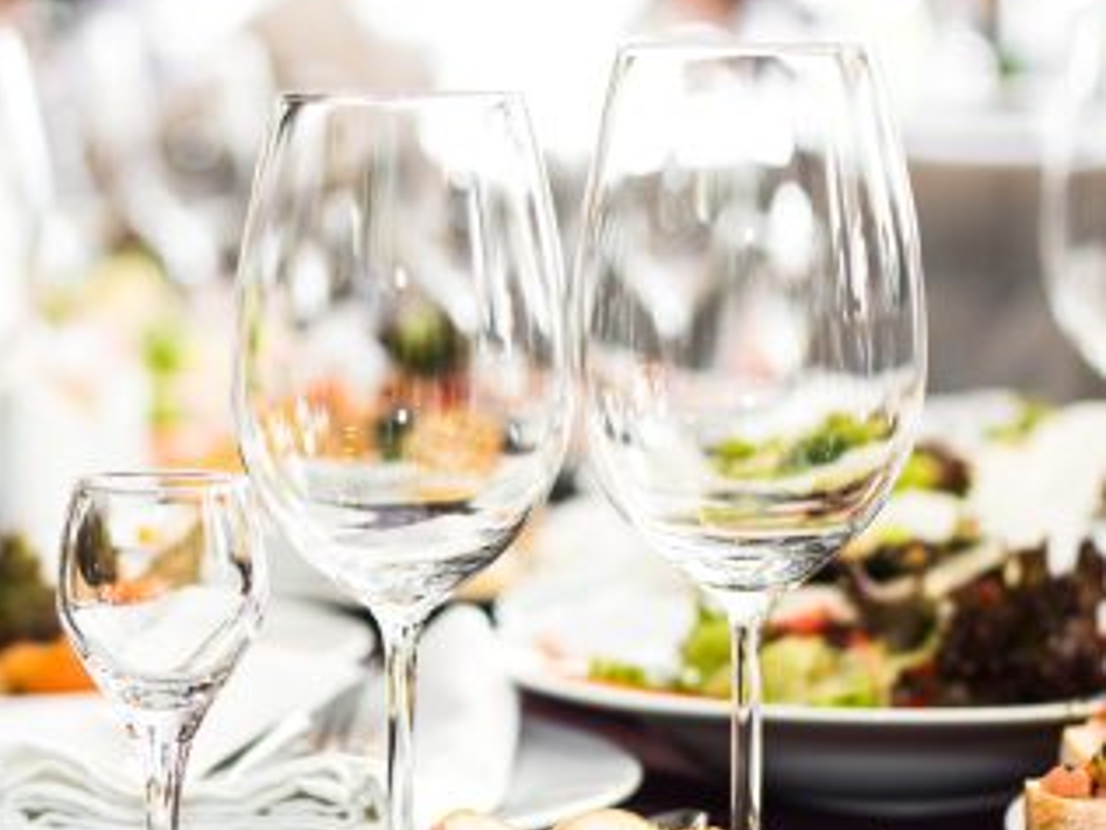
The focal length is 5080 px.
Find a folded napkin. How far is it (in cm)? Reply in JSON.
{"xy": [288, 772], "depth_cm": 146.7}
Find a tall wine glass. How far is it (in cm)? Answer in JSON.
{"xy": [750, 323], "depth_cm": 133.2}
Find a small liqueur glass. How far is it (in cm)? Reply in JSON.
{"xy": [159, 660], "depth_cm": 134.7}
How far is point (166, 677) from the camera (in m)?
1.348
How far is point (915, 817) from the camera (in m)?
1.536
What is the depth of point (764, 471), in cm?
133.6
